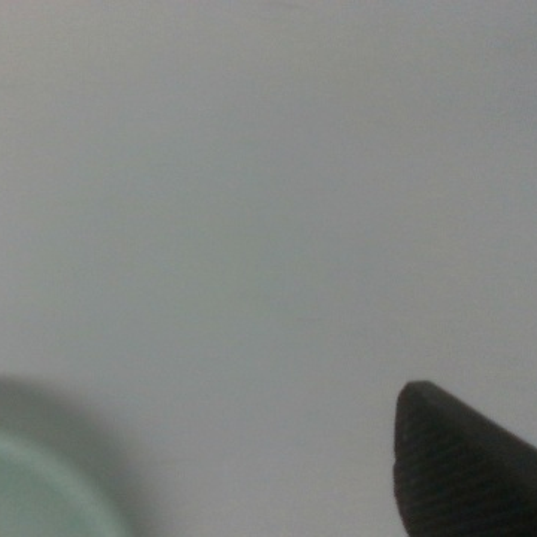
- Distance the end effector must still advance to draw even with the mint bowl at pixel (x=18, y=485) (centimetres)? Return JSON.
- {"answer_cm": 17.0}
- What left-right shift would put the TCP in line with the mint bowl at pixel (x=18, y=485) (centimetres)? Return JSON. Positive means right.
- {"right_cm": -7.9}
